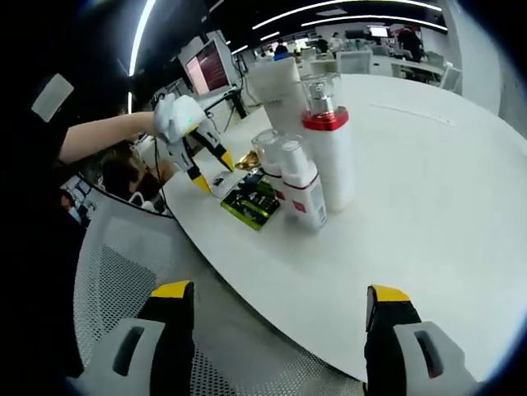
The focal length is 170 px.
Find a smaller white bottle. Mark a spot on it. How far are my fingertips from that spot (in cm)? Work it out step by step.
Where the fingertips would meet: at (289, 275), depth ≈ 12.8 cm
Smaller white bottle: at (300, 177), depth ≈ 14.8 cm
Ahead = object depth − fingertip depth = 14.8 − 12.8 = 2.0 cm
Right of the fingertips ≈ 1.1 cm
Down from the fingertips ≈ -7.9 cm
Distance = √(ahead² + right² + down²) = √(2.0² + 1.1² + (-7.9)²) = 8.2 cm
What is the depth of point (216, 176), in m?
0.387
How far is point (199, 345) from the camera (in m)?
0.160
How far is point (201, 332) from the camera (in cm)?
17.4
